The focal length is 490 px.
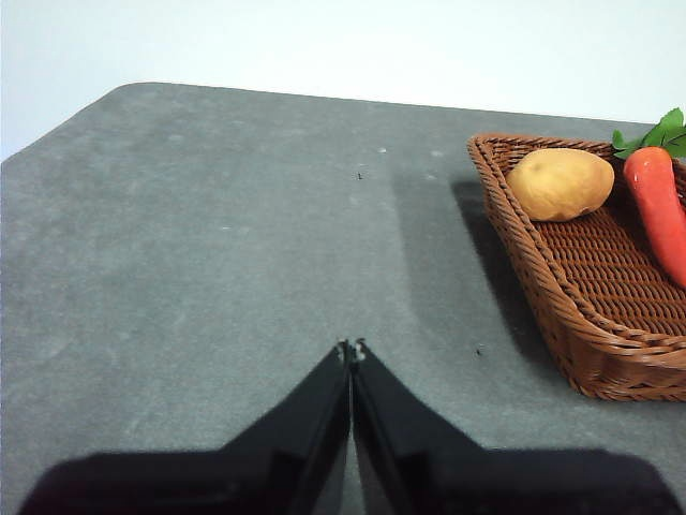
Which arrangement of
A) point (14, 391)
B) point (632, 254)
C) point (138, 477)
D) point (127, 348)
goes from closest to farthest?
point (138, 477) → point (14, 391) → point (127, 348) → point (632, 254)

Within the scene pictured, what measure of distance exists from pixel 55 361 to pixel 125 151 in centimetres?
28.8

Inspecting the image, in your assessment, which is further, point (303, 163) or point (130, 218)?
point (303, 163)

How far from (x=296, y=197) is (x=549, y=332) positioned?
0.248m

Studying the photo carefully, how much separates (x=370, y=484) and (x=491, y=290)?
274 mm

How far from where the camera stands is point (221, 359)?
0.275 m

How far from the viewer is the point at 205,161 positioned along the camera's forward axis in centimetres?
49.1

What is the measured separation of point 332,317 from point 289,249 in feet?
0.273

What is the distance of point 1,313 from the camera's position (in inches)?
11.39

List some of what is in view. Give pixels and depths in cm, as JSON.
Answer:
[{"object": "basket", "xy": [584, 334], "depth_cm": 23.2}]

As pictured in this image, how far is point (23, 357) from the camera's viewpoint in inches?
10.38

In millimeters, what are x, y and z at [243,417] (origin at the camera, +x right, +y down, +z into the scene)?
(-54, 80, 245)

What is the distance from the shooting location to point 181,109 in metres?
0.620

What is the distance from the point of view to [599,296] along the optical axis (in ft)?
1.112

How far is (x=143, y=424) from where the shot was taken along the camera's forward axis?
0.776 feet

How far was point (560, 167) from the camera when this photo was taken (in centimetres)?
39.4

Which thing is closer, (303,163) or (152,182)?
(152,182)

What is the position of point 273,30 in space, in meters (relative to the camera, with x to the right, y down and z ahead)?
(-0.104, -0.309, 0.663)
